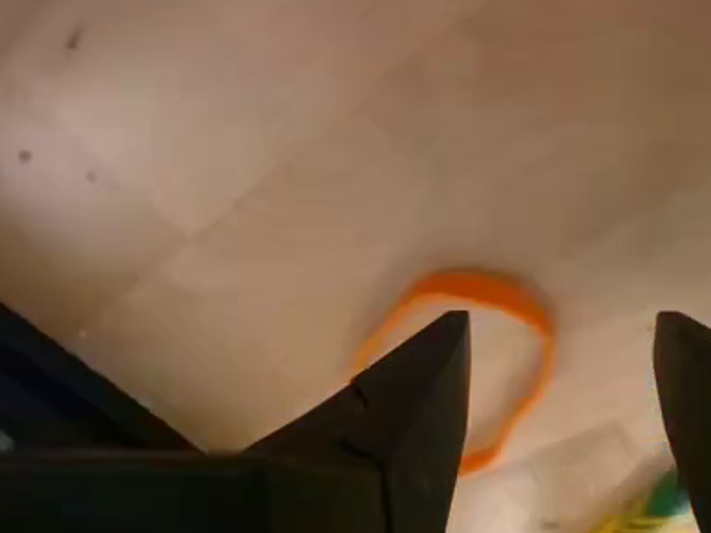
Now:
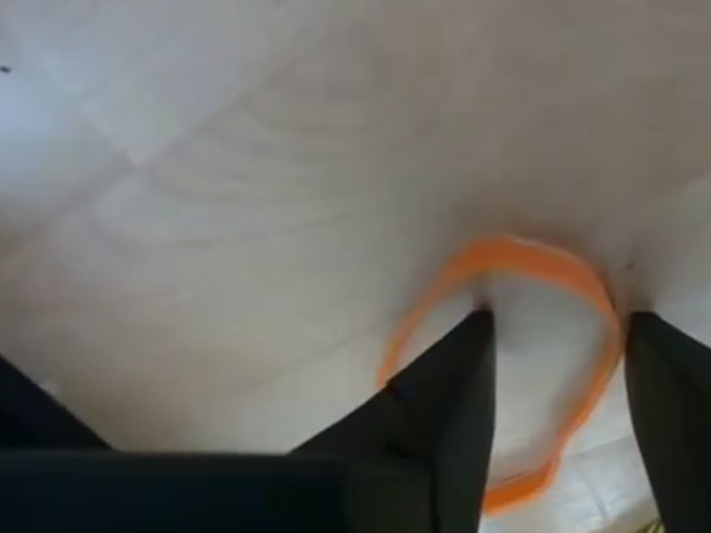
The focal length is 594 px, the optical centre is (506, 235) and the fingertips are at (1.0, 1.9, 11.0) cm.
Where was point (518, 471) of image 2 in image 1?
[480, 448]
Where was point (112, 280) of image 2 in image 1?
[180, 319]
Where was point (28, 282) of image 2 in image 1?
[122, 326]
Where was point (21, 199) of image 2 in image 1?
[111, 268]
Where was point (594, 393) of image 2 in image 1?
[533, 396]
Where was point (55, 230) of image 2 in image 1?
[137, 287]
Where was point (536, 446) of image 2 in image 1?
[489, 429]
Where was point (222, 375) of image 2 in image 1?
[258, 383]
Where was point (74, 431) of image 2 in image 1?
[166, 434]
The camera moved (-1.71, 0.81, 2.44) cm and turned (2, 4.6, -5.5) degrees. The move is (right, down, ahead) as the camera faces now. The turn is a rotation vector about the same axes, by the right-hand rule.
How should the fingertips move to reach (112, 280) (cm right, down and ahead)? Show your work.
In image 1: (180, 319)
Lens distortion: small
With the camera's turn undone = (180, 319) rotated by (-2, -4.6, 5.5) degrees = (105, 309)
Shift in y = 309 - 280 = 29 px
Pixels from centre = 309 - 235 = 74 px
Depth = (focal length × move down - pixels from centre × move ahead) / shift = (594 × 0.81 - 74 × 2.44) / 29 = (481.14 - 180.56) / 29 = 300.58 / 29 = 10.4 cm
Right of the camera = (x - centre x) × depth / focal length = (112 - 506) × 10.4 / 594 = -6.9 cm
Down from the camera = (y - centre y) × depth / focal length = (280 - 235) × 10.4 / 594 = 0.8 cm
Offset = (right, down, depth) - fingertips = (-6.9, 0.8, 10.4) - (1.0, 1.9, 11.0) = (-7.9, -1.1, -0.6) cm
Between the fingers? no
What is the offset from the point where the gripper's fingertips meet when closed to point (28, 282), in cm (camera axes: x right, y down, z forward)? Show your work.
In image 1: (122, 326)
Lens distortion: small
With the camera's turn undone = (122, 326) rotated by (-2, -4.6, 5.5) degrees = (40, 311)
Shift in y = 311 - 282 = 29 px
Pixels from centre = 311 - 235 = 76 px
Depth = (focal length × move down - pixels from centre × move ahead) / shift = (594 × 0.81 - 76 × 2.44) / 29 = (481.14 - 185.44) / 29 = 295.7 / 29 = 10.2 cm
Right of the camera = (x - centre x) × depth / focal length = (28 - 506) × 10.2 / 594 = -8.2 cm
Down from the camera = (y - centre y) × depth / focal length = (282 - 235) × 10.2 / 594 = 0.8 cm
Offset = (right, down, depth) - fingertips = (-8.2, 0.8, 10.2) - (1.0, 1.9, 11.0) = (-9.2, -1.1, -0.8) cm
Between the fingers? no
